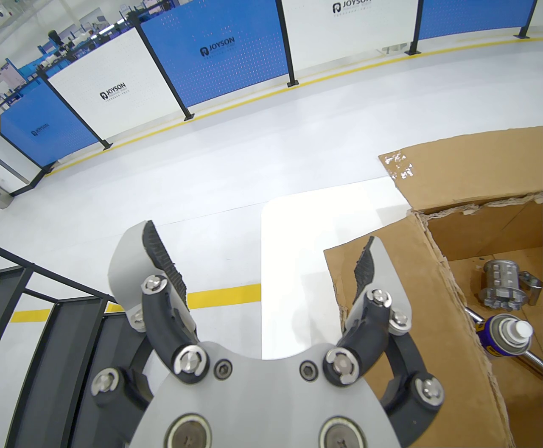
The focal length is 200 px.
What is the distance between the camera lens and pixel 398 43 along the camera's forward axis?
212.8 cm

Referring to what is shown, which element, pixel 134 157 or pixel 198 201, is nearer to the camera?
pixel 198 201

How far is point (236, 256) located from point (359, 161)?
1103 mm

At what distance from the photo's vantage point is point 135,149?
101.18 inches

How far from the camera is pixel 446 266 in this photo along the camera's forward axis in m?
0.197

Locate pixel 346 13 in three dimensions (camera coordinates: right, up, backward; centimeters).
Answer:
(85.8, 221.6, -191.5)

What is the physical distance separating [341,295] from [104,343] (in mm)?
1404

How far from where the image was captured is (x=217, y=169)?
6.077 ft

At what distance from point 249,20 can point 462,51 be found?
8.062ft

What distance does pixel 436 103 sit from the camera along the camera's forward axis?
5.356 ft

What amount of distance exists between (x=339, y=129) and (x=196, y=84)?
183.2 cm

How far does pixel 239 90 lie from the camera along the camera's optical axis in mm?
2550

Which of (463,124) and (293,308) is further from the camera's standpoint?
(463,124)

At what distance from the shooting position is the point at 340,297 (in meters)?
0.258

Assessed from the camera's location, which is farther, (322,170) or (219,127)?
(219,127)

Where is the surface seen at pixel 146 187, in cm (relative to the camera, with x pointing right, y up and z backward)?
(-116.2, 41.5, -199.2)

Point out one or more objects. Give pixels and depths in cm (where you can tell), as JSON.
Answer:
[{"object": "blue spray can", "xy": [502, 334]}, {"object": "black rack", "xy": [47, 340], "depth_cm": 88.4}]

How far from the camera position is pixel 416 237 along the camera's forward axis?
0.220m
